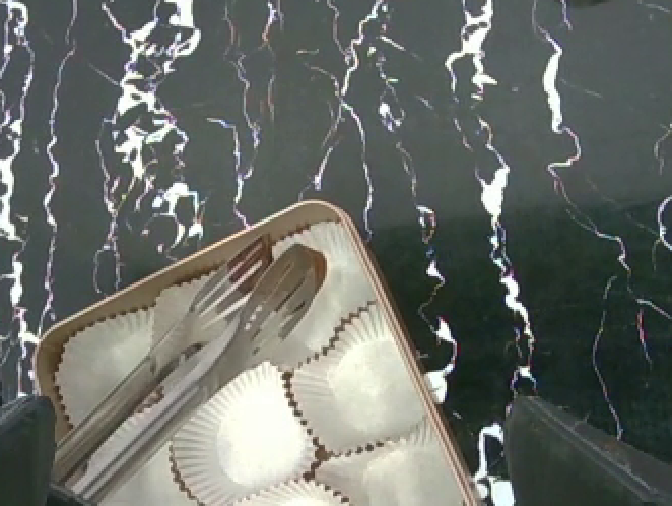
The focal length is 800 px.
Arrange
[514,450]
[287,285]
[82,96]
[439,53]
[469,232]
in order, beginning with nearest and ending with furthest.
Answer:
[514,450] → [287,285] → [469,232] → [439,53] → [82,96]

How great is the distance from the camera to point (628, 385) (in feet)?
1.25

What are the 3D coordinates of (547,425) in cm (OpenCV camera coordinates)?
(3.3, 2.7, 12.6)

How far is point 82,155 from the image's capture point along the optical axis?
521 millimetres

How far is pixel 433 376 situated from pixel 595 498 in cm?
30.3

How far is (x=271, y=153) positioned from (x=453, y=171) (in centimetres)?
11.1

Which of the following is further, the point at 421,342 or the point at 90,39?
the point at 90,39

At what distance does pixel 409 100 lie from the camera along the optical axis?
0.47 metres

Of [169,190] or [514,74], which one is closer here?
[514,74]

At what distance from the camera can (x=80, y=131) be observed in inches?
20.80

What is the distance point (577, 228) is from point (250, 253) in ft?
0.55

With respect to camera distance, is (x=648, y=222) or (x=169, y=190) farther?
(x=169, y=190)

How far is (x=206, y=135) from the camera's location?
0.50 metres

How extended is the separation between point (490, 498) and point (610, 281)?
0.12m

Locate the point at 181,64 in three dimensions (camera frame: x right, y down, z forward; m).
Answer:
(-0.101, -0.123, 0.525)

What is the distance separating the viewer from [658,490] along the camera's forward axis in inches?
3.75

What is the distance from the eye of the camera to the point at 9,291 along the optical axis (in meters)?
0.50

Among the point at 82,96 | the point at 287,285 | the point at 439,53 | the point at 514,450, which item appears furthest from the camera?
the point at 82,96

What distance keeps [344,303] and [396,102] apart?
0.13 meters

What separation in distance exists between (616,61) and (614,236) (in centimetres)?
10.0

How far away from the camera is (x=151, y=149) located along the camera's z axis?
0.51 metres

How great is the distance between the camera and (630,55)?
0.44 metres

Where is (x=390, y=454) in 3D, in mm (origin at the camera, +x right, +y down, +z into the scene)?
(25, 93, 364)
